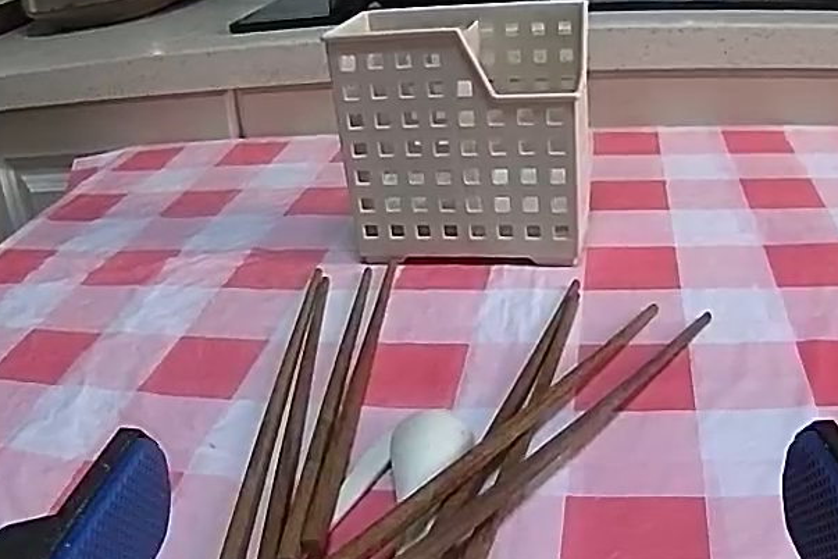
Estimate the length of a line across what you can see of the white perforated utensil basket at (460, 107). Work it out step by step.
True size: about 14.6 cm
Edge pixels: (339, 133), (586, 131)
Size in pixels = sqrt((586 - 339)^2 + (133 - 131)^2) = 247 px
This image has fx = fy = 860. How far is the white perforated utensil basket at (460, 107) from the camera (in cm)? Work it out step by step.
Depth = focal length * true size / size in pixels = 860 * 14.6 / 247 = 50.8 cm
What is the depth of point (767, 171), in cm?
63.6
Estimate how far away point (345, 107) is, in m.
0.500
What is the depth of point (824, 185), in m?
0.602
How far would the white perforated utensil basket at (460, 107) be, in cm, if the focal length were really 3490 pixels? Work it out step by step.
Depth = focal length * true size / size in pixels = 3490 * 14.6 / 247 = 206.3 cm
